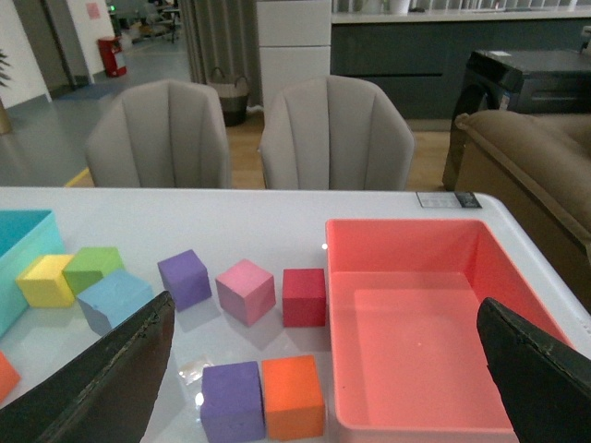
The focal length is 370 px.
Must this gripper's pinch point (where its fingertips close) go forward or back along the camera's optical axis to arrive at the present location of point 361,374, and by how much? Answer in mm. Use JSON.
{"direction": "forward", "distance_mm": 361}

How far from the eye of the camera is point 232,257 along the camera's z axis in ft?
2.210

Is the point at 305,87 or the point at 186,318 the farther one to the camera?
the point at 305,87

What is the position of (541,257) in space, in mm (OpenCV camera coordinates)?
(443, 56, 657)

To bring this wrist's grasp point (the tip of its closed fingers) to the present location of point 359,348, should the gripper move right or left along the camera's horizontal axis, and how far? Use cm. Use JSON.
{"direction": "right", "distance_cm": 7.8}

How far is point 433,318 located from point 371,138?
0.717m

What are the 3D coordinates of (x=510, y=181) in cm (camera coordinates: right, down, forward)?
(78.3, -16.3, 133.3)

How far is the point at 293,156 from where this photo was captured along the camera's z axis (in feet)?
3.701

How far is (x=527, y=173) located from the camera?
3.955 feet

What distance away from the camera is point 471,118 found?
1.585 m

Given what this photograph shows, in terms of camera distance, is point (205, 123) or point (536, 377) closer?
point (536, 377)

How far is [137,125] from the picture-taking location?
1175 millimetres

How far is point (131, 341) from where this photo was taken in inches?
3.07

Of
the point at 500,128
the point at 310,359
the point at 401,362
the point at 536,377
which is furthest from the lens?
the point at 500,128

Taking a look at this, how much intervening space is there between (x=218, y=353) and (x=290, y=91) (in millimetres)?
821

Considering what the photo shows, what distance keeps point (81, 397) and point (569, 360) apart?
0.094 meters

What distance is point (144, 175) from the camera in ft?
4.095

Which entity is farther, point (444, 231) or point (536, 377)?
point (444, 231)

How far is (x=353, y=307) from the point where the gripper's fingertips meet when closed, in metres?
0.473

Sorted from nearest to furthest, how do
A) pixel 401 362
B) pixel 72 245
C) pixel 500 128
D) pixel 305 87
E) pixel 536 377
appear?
pixel 536 377 → pixel 401 362 → pixel 72 245 → pixel 305 87 → pixel 500 128

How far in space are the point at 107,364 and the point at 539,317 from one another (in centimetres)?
47.7

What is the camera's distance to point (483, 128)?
1486 millimetres

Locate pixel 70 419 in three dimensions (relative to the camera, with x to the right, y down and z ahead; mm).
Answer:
(-37, 32, 61)

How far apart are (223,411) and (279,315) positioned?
0.675 feet

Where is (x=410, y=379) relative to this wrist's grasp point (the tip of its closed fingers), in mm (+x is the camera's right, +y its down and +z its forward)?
(134, 168, 352)

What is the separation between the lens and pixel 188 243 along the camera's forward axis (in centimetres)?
71.7

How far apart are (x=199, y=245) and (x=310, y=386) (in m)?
0.407
